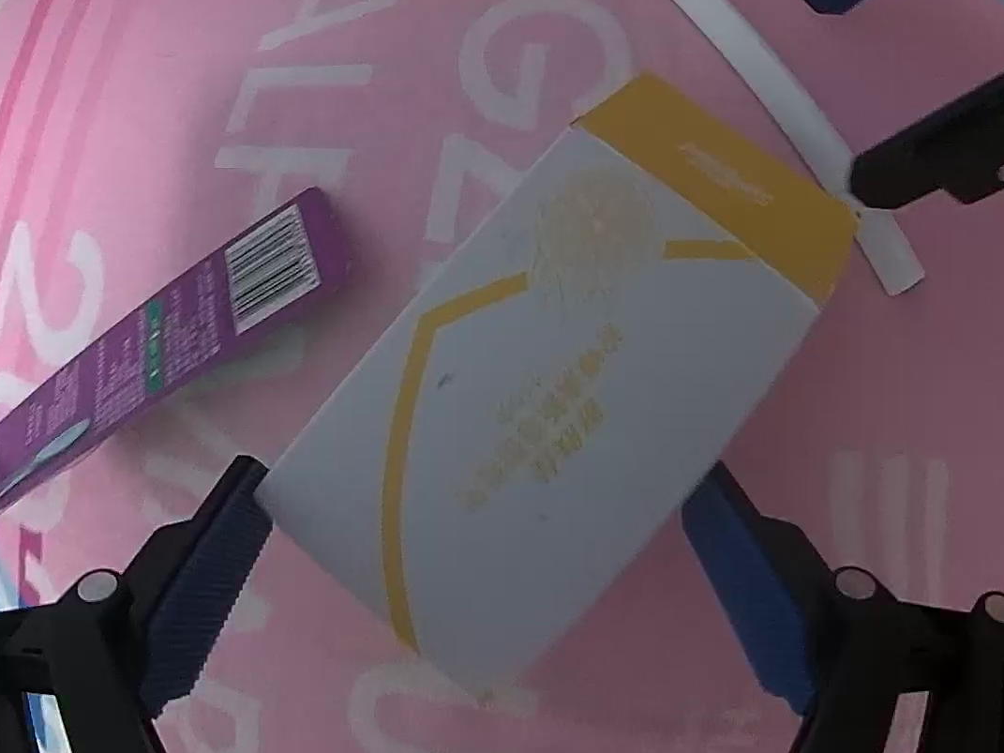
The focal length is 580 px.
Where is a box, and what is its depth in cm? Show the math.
Location: (570, 383)
Endpoints: (439, 267), (696, 484)
Size in pixels = √((696 - 439)² + (484 - 267)²) = 336 px
Real size ≈ 5.8 cm
Depth = focal length · real size / size in pixels = 580 · 5.8 / 336 = 10.0 cm
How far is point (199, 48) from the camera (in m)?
0.174
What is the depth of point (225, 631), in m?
0.130
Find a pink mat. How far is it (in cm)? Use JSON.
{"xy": [382, 17], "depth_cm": 16.2}
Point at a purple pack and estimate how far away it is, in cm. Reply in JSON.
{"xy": [139, 383], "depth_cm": 13.5}
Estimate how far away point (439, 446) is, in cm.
9.6
